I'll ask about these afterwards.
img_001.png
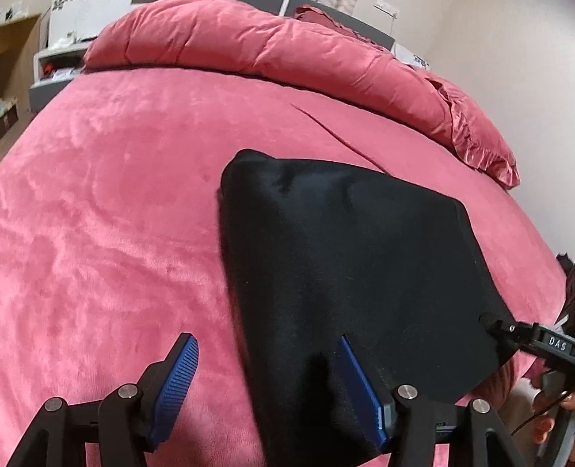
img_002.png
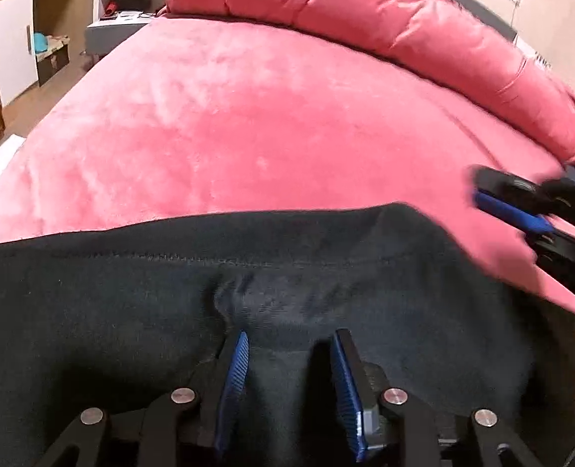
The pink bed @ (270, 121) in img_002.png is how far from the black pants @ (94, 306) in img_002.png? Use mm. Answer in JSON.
{"estimate_mm": 195}
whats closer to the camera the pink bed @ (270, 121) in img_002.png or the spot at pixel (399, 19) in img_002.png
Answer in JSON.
{"estimate": "pink bed @ (270, 121) in img_002.png"}
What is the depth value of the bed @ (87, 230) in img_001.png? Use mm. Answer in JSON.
{"estimate_mm": 183}
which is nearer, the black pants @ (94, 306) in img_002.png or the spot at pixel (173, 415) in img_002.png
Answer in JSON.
{"estimate": "spot at pixel (173, 415) in img_002.png"}
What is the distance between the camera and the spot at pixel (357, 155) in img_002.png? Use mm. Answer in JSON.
{"estimate_mm": 241}
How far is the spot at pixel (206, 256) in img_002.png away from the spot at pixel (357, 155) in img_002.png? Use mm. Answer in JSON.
{"estimate_mm": 163}
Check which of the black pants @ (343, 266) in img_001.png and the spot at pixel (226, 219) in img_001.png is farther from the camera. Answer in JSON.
{"estimate": "spot at pixel (226, 219) in img_001.png"}
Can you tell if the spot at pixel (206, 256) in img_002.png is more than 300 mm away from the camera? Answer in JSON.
{"estimate": false}
